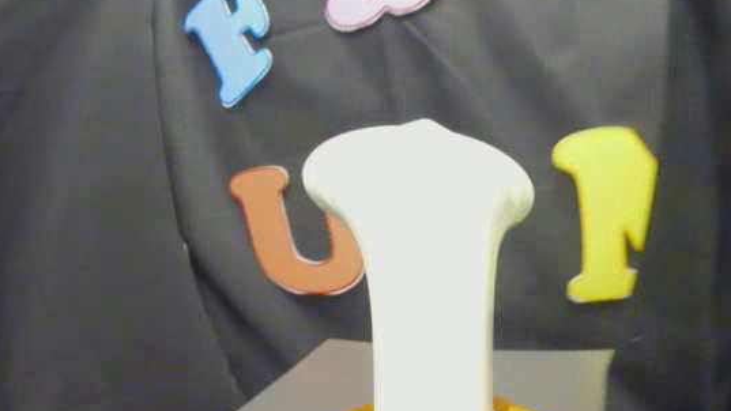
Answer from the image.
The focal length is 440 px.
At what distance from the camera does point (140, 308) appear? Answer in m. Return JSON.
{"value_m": 0.742}
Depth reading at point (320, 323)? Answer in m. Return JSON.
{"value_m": 0.821}
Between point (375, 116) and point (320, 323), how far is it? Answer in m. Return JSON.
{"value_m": 0.453}
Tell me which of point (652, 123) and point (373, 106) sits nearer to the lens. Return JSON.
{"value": "point (652, 123)"}
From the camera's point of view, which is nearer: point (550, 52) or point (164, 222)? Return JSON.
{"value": "point (550, 52)"}
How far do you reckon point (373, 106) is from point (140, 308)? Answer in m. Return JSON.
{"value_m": 0.603}
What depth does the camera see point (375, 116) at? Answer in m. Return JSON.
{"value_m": 0.698}
